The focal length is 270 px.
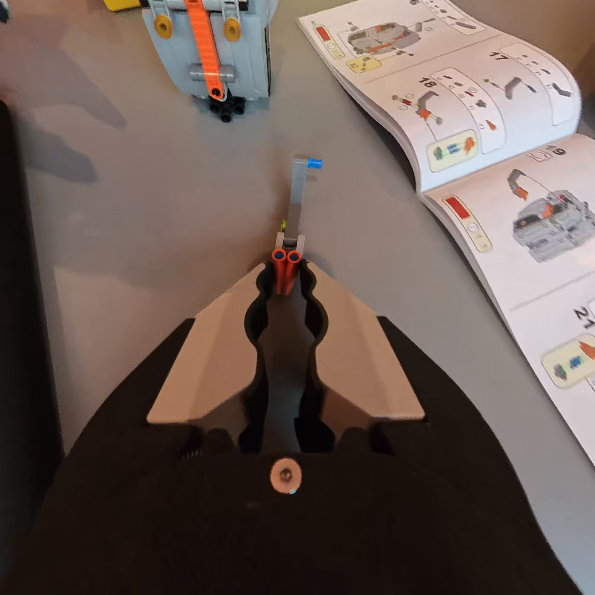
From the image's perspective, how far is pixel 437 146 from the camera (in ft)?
0.526

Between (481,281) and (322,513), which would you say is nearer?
(322,513)

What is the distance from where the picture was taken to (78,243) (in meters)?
0.154

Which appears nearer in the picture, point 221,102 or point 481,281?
point 481,281

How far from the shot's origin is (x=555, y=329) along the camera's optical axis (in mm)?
149

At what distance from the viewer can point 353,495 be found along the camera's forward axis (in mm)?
49

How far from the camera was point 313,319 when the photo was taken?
4.19 inches

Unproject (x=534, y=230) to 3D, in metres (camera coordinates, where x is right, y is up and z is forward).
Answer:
(0.136, 0.039, 0.158)

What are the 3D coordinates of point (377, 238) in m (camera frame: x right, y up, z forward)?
(0.048, 0.036, 0.162)

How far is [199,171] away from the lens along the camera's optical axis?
170 millimetres

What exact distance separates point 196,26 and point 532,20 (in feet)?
0.906

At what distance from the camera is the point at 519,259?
15.4cm

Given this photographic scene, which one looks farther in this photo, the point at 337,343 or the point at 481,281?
the point at 481,281

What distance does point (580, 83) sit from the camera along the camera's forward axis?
20.0 cm

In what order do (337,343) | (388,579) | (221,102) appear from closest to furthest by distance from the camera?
(388,579) < (337,343) < (221,102)

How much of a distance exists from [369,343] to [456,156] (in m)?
0.148

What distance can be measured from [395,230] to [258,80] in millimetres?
121

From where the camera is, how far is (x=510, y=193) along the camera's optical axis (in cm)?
16.3

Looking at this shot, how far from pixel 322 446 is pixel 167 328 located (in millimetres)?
99

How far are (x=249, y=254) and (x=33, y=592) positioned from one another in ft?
0.445

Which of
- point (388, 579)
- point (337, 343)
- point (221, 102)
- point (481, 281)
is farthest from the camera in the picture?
point (221, 102)

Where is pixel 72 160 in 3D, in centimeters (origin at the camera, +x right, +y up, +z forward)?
(-14.6, 8.9, 16.8)

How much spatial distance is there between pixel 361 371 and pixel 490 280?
4.66 inches
